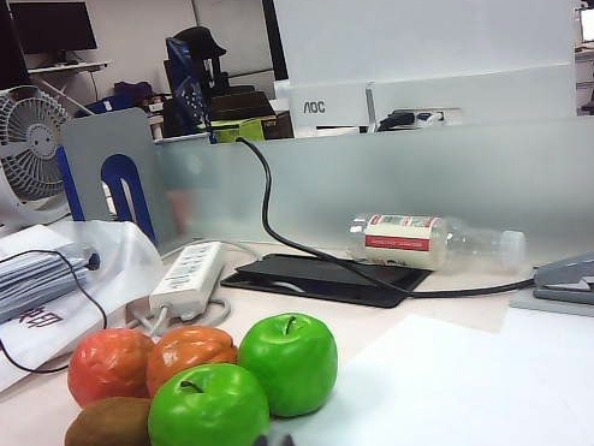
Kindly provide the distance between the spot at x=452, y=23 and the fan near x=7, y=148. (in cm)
73.9 centimeters
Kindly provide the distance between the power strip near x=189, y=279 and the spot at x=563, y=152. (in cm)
43.8 centimeters
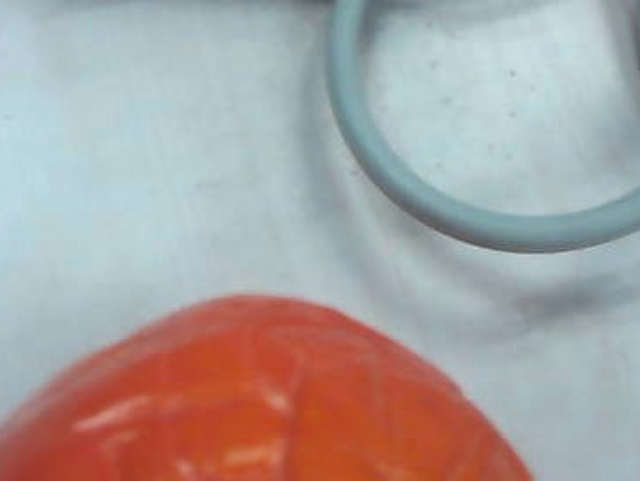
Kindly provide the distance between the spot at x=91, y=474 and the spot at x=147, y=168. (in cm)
9.3 centimeters
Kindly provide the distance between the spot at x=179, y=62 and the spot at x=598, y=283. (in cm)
9.6 centimeters
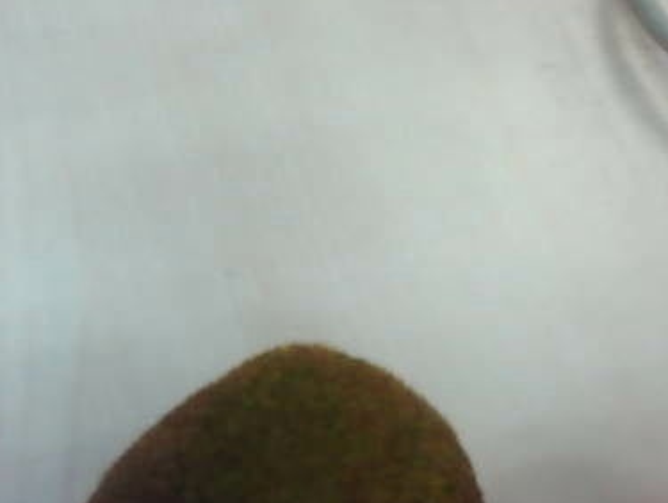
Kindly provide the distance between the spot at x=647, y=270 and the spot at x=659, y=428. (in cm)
4.0 centimeters
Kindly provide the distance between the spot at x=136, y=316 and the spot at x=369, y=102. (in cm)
8.2 centimeters
